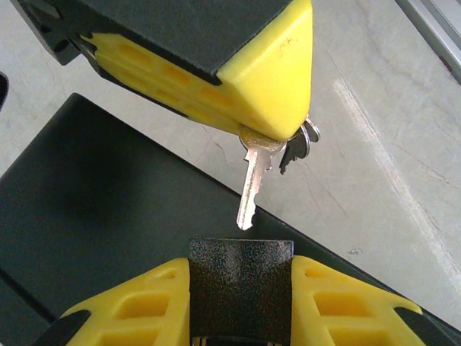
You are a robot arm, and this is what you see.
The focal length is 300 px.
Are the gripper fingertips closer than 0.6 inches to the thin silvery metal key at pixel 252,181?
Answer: No
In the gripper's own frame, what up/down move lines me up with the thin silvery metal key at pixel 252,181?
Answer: Up 1.1 inches
